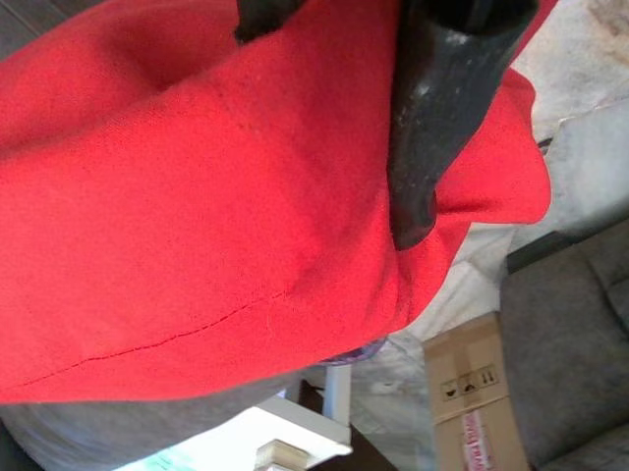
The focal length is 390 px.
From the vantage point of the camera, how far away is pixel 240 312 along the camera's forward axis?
0.066m

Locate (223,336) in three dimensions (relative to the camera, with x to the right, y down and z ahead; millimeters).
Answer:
(-17, 18, 70)

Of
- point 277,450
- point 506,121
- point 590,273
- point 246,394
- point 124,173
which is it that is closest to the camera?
point 124,173

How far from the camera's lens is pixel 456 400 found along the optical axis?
949mm

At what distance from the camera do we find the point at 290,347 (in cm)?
7.6

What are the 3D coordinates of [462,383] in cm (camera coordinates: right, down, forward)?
(36.4, 36.1, 96.2)

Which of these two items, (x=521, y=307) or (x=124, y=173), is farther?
(x=521, y=307)

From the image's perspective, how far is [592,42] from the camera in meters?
0.630

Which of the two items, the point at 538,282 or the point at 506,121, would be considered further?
the point at 538,282

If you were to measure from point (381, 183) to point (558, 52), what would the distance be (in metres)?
0.770

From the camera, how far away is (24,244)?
62 millimetres

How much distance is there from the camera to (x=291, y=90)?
5.3 cm

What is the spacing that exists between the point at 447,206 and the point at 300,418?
0.877 metres

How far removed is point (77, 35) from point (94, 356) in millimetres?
69

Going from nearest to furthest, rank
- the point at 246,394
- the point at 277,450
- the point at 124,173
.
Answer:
1. the point at 124,173
2. the point at 246,394
3. the point at 277,450

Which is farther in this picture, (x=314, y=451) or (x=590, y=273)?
(x=314, y=451)

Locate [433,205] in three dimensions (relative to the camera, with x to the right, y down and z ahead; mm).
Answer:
(24, -7, 80)

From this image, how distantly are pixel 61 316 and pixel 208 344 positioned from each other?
27 mm

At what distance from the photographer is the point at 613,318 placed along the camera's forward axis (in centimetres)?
63.1

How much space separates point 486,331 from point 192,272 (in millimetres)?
1069

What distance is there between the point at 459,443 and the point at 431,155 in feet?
3.298

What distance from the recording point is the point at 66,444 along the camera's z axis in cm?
54.1

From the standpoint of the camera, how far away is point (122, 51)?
0.081m
